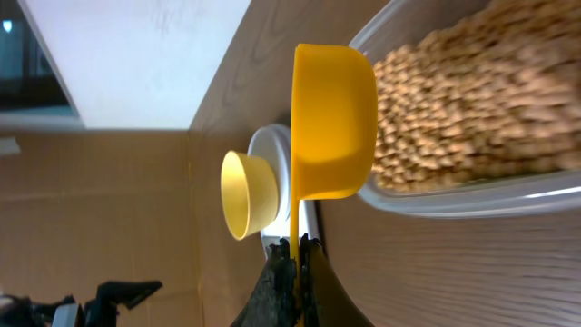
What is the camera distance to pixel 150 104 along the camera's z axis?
915 millimetres

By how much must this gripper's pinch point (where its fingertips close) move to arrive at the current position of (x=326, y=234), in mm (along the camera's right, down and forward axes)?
(47, 54, 264)

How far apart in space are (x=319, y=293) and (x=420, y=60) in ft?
0.53

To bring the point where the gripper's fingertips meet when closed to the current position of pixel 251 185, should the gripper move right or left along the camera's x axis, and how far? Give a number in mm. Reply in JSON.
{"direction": "left", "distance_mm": 42}

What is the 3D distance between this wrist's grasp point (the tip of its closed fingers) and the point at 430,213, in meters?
0.09

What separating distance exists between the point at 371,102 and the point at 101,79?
835 millimetres

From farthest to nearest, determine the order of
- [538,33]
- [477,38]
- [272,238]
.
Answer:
[272,238] → [477,38] → [538,33]

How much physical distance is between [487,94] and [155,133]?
115.5 centimetres

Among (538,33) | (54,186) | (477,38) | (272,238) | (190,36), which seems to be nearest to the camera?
(538,33)

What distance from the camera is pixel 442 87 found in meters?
0.17

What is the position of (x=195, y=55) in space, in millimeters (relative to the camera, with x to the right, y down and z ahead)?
(-214, -247, 684)

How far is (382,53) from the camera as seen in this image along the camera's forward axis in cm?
19.1

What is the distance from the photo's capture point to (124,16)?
1.760ft

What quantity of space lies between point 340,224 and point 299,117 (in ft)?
0.85

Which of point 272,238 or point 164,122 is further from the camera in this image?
point 164,122

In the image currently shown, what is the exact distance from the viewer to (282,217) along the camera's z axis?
0.39 metres

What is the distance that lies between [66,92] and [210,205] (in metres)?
0.50

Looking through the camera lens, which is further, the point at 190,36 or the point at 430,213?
the point at 190,36

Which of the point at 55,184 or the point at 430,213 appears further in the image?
the point at 55,184

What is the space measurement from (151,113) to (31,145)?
15.84 inches

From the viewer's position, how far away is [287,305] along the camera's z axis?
64mm

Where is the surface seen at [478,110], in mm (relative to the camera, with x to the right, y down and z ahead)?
(101, -27, 155)

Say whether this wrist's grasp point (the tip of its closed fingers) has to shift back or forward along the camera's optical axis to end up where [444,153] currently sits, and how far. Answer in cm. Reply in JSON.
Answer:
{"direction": "forward", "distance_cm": 7.1}

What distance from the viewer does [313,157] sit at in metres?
0.10

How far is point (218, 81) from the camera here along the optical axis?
752mm

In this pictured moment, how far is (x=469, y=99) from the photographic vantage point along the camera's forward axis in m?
0.16

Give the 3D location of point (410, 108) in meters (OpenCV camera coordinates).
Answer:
(0.076, -0.033, 0.182)
